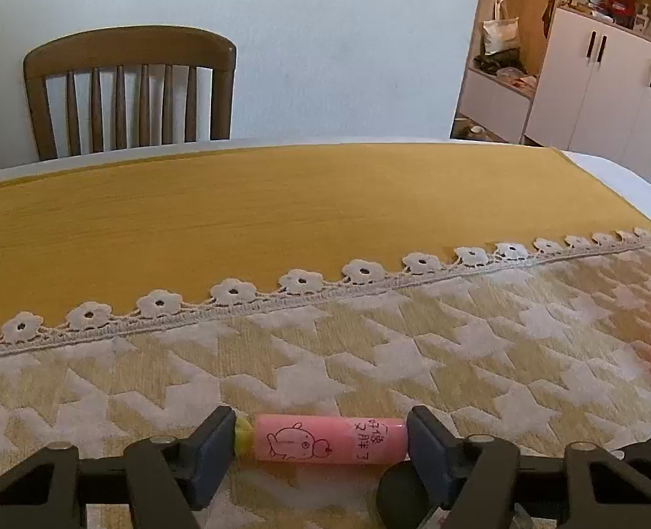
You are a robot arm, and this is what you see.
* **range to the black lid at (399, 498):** 5.3 in
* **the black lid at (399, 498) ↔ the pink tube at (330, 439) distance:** 1.2 in
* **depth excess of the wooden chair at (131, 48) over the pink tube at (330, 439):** 25.0 in
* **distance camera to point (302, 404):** 7.0 in
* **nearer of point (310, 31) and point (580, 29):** Point (310, 31)
